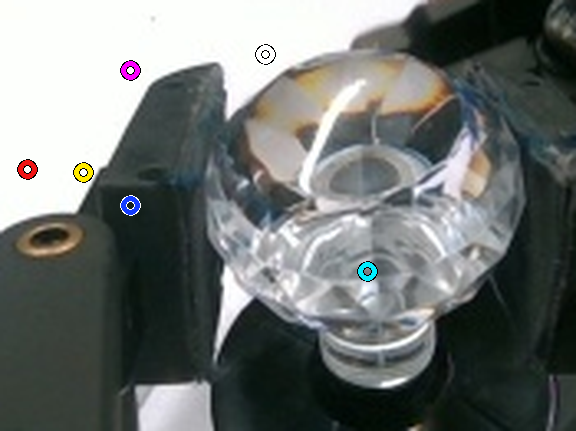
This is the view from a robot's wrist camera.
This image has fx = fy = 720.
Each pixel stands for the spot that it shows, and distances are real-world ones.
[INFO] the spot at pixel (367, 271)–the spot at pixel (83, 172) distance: 11.4 inches.
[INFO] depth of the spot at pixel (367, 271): 3.3 inches.
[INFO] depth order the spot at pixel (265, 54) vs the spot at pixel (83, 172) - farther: The spot at pixel (265, 54).
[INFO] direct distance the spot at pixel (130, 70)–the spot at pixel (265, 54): 3.2 inches.
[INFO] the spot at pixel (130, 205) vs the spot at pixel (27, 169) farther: The spot at pixel (27, 169).
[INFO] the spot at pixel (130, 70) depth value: 16.6 inches.
